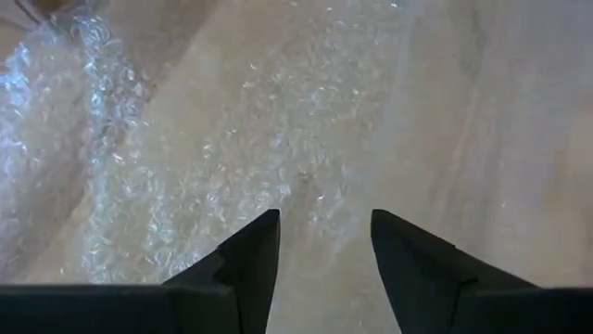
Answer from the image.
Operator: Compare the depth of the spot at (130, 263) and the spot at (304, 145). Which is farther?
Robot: My answer is the spot at (304, 145).
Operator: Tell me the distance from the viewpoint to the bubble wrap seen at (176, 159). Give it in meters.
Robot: Maybe 0.171 meters.
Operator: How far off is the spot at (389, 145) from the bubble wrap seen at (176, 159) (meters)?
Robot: Straight line: 0.138 meters.
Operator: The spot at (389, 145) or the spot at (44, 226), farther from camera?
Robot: the spot at (389, 145)
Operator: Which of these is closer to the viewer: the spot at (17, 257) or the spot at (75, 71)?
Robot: The spot at (17, 257) is the nearer one.
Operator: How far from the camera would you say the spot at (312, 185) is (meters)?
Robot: The depth is 0.189 meters.
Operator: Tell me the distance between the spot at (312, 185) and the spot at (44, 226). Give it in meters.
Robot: They're about 0.142 meters apart.
